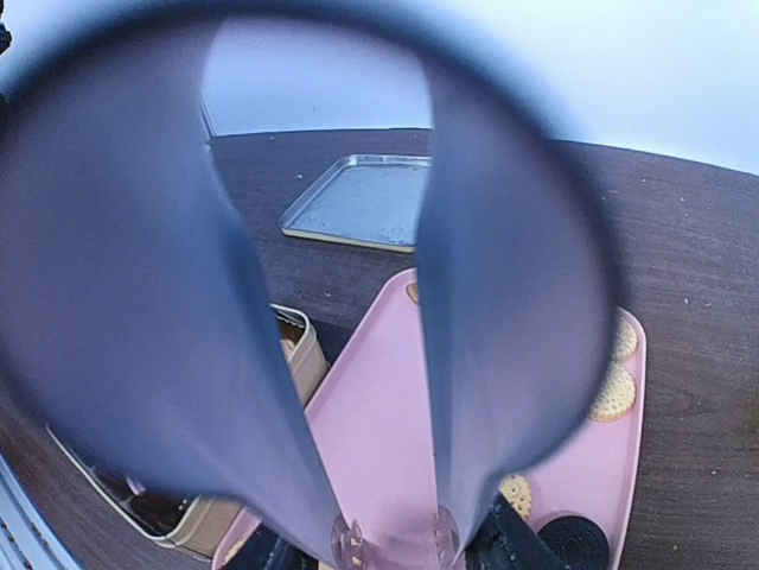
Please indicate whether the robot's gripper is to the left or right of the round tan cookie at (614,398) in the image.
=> left
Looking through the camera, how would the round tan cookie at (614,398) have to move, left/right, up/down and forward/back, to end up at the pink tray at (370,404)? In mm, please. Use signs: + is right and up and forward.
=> (-164, -8, 44)
